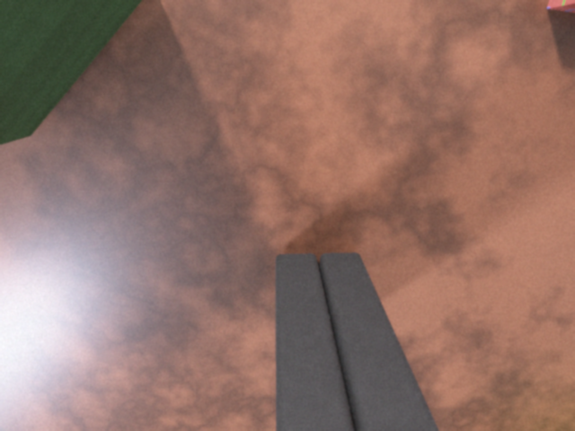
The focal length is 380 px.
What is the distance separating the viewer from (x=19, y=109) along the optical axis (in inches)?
2.77

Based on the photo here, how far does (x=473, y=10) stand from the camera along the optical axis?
0.254 ft

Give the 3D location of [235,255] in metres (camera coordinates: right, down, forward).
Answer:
(-0.013, 0.010, 0.098)

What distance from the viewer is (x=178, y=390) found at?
115 millimetres

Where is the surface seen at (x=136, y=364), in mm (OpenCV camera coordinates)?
(-44, 43, 111)

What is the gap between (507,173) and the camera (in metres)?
0.090

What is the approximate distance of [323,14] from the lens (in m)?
0.077

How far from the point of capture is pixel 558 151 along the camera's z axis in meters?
0.088

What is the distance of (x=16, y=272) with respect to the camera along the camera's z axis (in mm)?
99

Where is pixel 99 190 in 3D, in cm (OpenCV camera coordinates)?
(-4.5, -0.6, 9.1)

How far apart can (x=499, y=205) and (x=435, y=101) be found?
3.1 centimetres

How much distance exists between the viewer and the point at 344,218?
0.094 metres

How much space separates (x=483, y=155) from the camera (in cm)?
8.9
